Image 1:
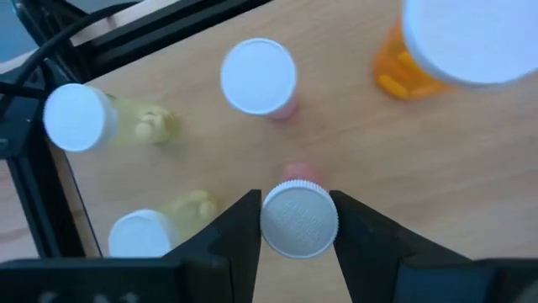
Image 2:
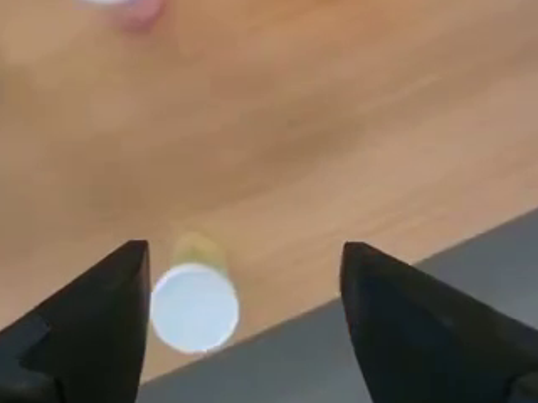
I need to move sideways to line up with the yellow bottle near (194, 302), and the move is 0.5 inches left.
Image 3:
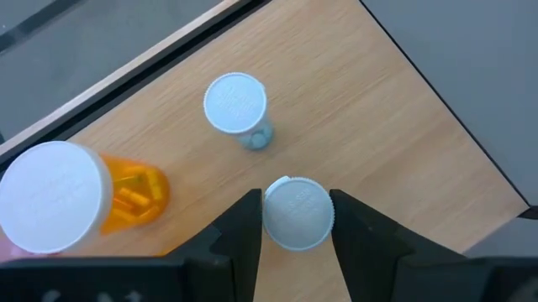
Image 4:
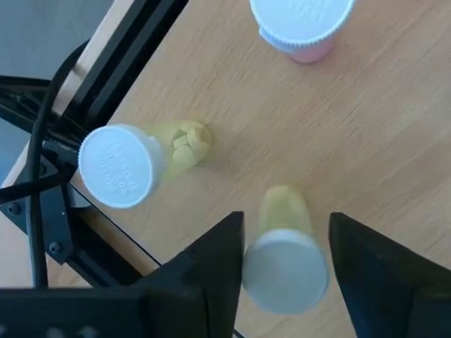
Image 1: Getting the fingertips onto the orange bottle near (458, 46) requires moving 1.8 inches right, 2.3 inches up and 0.4 inches back.
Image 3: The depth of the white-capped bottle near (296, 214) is 3.8 inches.
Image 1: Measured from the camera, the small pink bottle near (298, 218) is 3.7 inches away.
